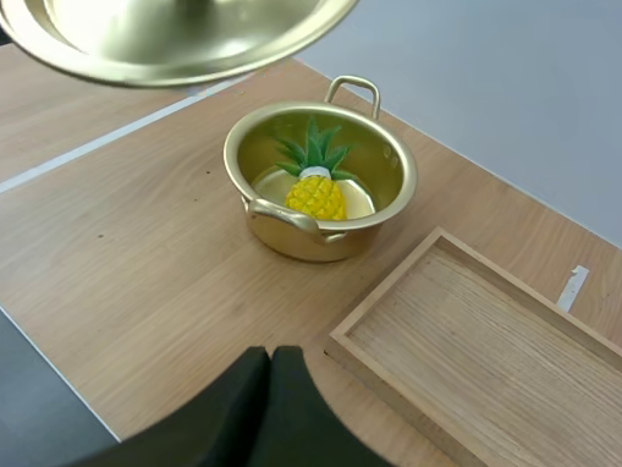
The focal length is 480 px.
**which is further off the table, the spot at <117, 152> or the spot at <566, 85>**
The spot at <566, 85>

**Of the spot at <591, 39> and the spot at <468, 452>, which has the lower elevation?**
The spot at <468, 452>

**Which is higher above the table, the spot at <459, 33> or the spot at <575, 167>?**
The spot at <459, 33>

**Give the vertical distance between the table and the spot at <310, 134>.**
4.9 centimetres

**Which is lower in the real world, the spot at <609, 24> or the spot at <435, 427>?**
The spot at <435, 427>

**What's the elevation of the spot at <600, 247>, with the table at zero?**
0.0 centimetres

